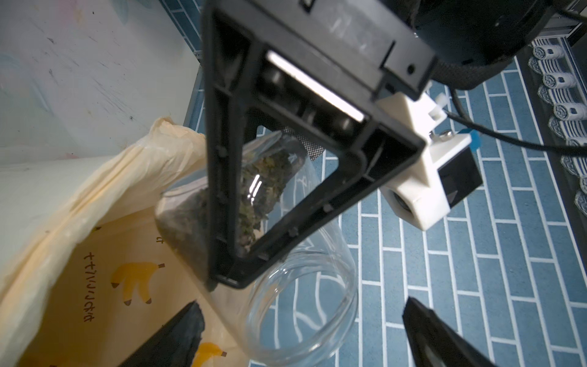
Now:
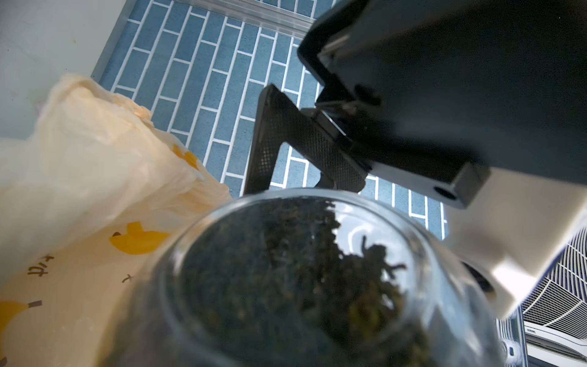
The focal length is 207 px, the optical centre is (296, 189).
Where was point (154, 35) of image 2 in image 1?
hidden
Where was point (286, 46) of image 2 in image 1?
hidden
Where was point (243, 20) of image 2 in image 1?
hidden
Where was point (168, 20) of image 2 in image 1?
hidden
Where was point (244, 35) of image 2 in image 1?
hidden
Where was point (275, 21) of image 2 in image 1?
hidden
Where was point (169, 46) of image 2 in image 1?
hidden
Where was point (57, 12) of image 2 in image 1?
[159, 98]
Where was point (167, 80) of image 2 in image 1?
hidden
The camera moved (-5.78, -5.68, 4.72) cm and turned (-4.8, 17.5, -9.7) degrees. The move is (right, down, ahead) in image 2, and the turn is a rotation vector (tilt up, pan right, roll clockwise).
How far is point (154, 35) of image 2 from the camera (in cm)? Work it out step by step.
Match in image 1: hidden, so can't triangulate
Depth: about 47.7 cm
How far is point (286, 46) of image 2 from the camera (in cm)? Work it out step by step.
Match in image 1: hidden, so can't triangulate
Depth: about 51.0 cm
